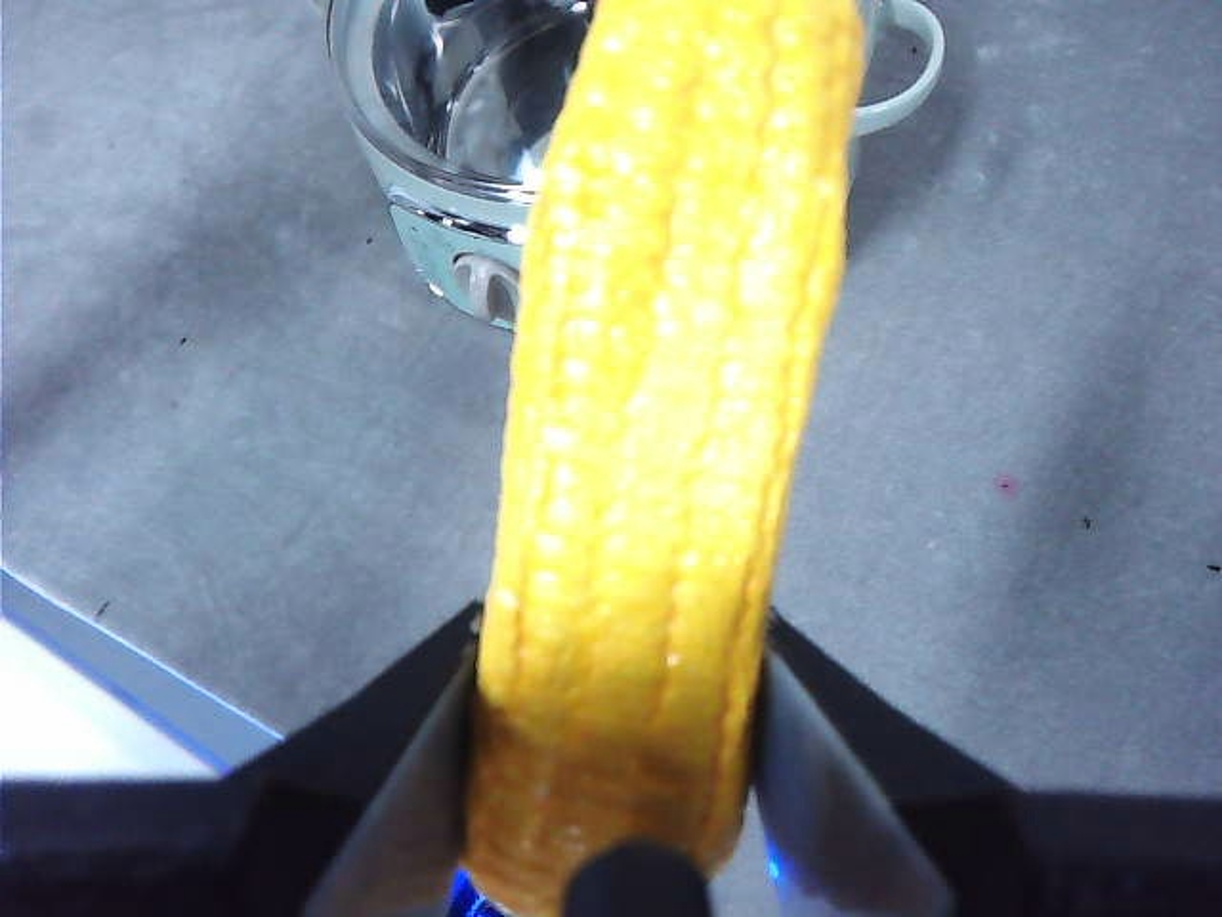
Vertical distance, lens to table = 0.39 m.
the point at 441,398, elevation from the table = 0.00 m.
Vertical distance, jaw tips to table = 0.27 m.
